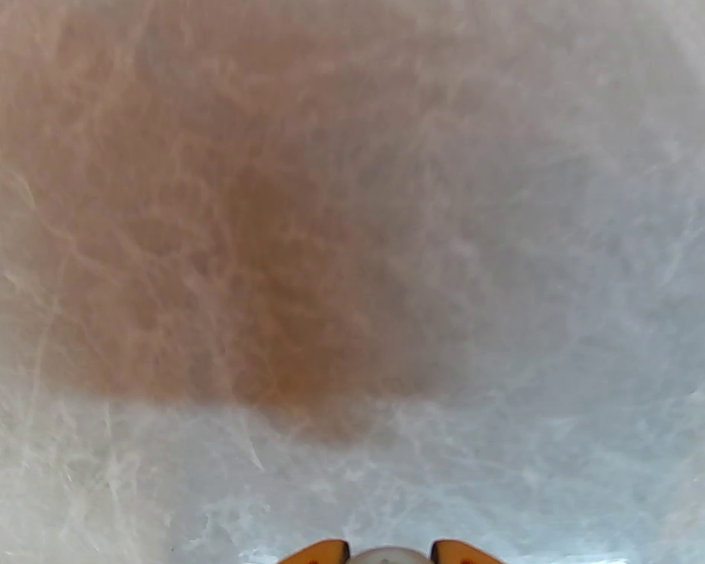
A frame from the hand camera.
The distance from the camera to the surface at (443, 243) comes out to 12.3cm.
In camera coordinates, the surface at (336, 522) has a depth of 12.6cm.
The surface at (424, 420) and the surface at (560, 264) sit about 5.3cm from each other.
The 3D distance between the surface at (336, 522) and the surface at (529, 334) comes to 7.1cm.
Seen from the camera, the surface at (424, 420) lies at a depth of 12.5cm.
